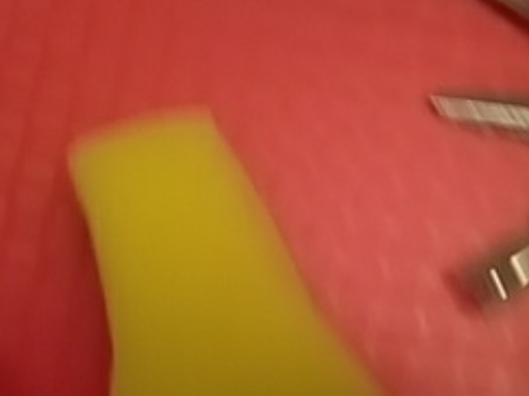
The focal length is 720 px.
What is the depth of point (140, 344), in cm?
10.8
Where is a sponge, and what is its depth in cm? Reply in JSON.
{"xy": [205, 283], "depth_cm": 10.9}
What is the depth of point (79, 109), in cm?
14.2
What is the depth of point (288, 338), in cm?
10.8
